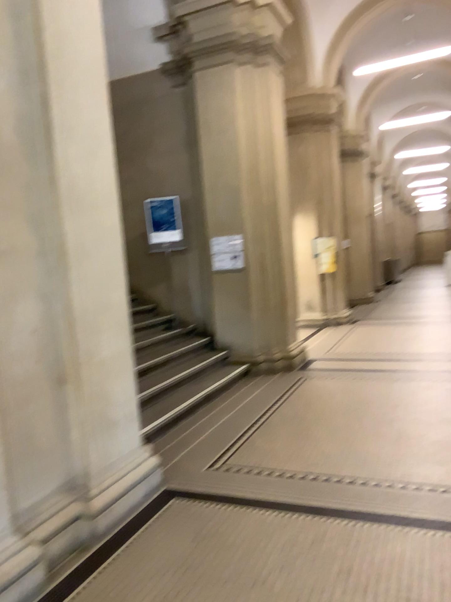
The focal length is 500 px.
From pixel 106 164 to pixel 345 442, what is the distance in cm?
271

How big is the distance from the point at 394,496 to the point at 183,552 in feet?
4.29

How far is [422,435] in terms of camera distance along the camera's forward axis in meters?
3.89

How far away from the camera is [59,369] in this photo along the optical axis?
9.10ft

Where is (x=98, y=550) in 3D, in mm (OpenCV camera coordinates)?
(-689, 1352, 2682)

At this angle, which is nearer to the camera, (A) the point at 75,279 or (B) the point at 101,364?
(A) the point at 75,279

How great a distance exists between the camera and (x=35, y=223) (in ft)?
8.69

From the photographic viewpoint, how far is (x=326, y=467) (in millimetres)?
3480

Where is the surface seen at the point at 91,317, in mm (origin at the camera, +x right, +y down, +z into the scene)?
(-796, 108, 2939)

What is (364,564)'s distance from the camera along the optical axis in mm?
2373

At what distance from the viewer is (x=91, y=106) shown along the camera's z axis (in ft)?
9.86

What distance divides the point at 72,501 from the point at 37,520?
0.27 meters

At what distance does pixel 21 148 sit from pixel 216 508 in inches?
92.1

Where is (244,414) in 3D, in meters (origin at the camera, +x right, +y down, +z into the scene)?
(0.17, 1.09, 4.75)

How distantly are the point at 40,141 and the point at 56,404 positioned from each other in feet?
4.70

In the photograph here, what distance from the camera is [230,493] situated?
3.22 meters

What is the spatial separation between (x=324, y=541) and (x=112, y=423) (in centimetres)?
140

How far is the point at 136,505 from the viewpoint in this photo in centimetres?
307

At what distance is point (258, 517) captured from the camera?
9.50 feet
